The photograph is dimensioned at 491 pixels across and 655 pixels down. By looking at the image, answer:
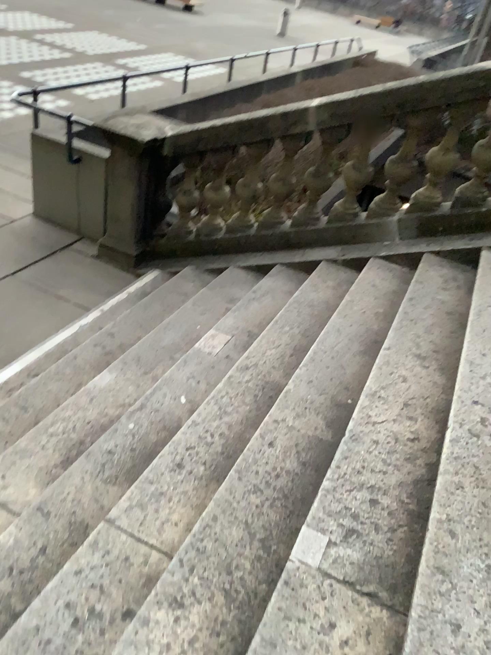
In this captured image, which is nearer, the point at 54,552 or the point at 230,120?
the point at 54,552

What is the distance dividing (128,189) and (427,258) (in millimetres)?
2334

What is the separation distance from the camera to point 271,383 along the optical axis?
259 cm

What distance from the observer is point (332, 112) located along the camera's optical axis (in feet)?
11.8

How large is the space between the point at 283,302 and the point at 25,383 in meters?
1.60

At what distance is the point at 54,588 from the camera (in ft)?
5.33

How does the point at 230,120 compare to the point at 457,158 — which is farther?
the point at 230,120

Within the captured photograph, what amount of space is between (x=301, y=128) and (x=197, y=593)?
3081 millimetres

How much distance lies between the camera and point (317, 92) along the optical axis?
359 centimetres

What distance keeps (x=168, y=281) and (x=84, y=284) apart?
0.70m

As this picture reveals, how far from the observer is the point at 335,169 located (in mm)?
3783

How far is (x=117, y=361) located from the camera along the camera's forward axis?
3.07m

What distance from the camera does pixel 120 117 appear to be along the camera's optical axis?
13.1 feet

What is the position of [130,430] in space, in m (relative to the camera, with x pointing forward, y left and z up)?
(2.41, 0.51, -0.49)

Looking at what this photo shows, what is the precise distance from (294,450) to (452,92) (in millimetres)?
2450

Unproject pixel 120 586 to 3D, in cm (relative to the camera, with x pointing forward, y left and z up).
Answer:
(165, 38, -81)

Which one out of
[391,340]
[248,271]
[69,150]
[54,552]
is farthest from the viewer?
[69,150]

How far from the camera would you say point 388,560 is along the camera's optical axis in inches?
61.5

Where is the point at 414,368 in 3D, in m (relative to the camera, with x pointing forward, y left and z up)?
(2.40, -0.75, -0.21)

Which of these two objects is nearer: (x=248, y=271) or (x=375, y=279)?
(x=375, y=279)

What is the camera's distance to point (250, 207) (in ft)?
13.7

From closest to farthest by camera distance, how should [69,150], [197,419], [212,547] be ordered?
[212,547] < [197,419] < [69,150]

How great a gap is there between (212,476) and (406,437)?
749 millimetres
